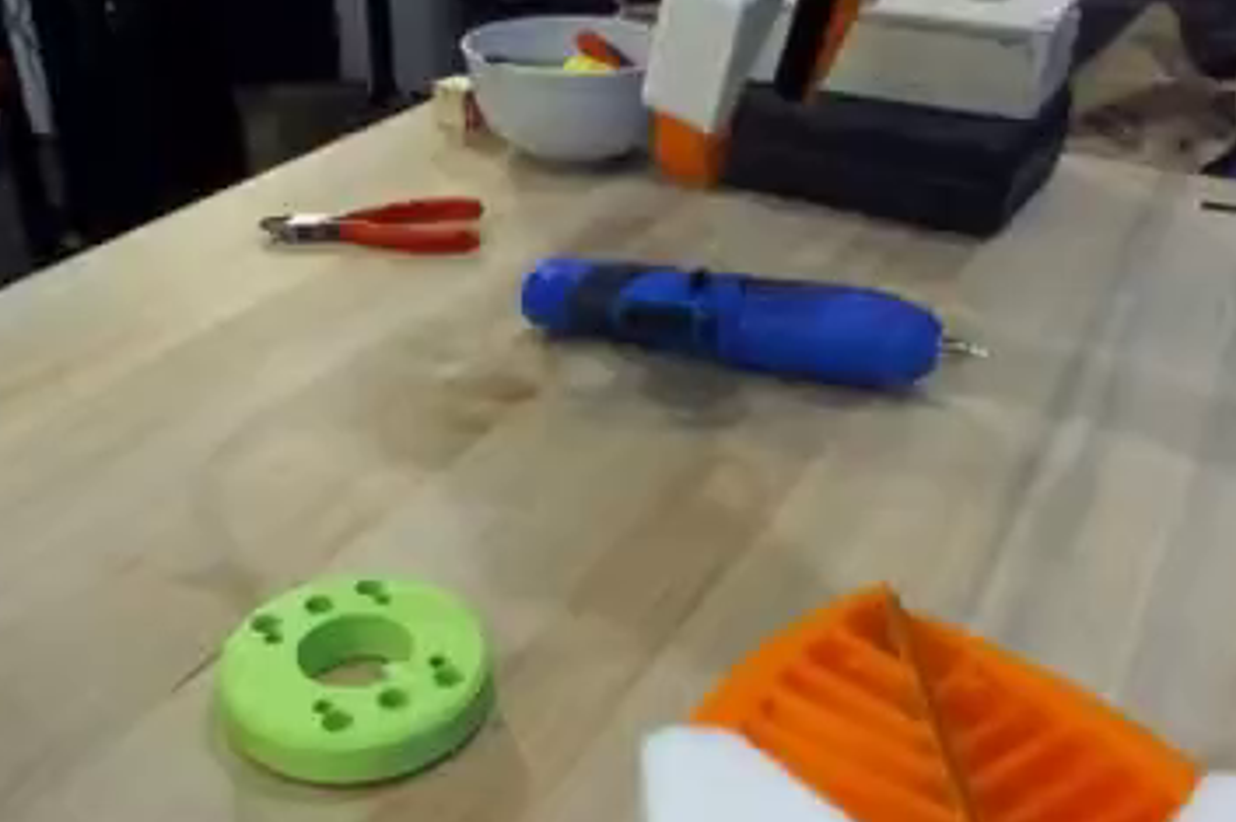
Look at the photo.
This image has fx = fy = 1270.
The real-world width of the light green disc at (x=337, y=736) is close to 9 cm.
